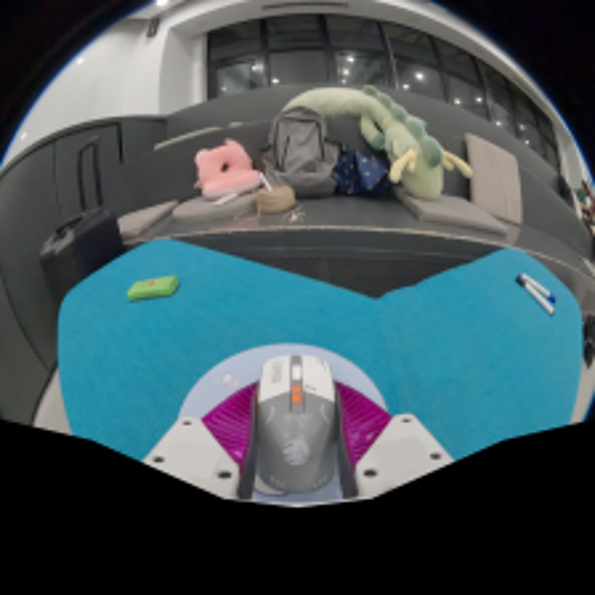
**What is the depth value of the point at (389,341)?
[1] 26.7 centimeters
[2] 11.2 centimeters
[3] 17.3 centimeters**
[1]

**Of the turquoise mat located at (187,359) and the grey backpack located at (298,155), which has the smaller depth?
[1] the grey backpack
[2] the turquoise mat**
[2]

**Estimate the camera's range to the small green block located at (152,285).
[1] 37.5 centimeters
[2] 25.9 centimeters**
[1]

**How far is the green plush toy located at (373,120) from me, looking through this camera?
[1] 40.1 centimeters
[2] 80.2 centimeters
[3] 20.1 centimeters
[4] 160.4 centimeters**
[2]

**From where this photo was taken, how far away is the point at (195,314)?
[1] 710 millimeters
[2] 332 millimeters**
[2]

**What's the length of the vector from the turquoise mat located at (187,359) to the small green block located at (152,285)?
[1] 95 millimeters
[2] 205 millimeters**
[2]

